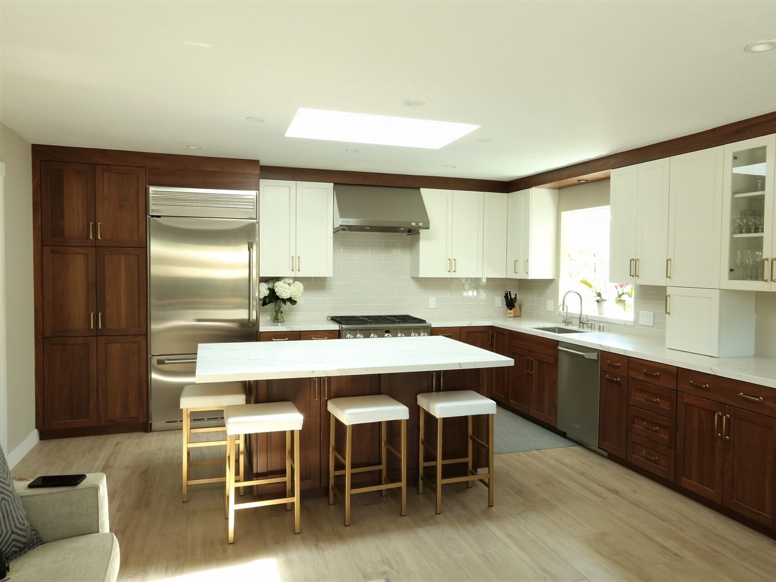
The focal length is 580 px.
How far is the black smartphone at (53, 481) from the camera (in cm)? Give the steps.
Edge pixels: (30, 482), (83, 480)
Actual span across the line of sight ≈ 21.4 cm
Span in the image = √((83 − 30)² + (482 − 480)²) = 53 px
Distance from the camera = focal length × actual span ÷ span in the image = 580 × 21.4 ÷ 53 = 234.2 cm
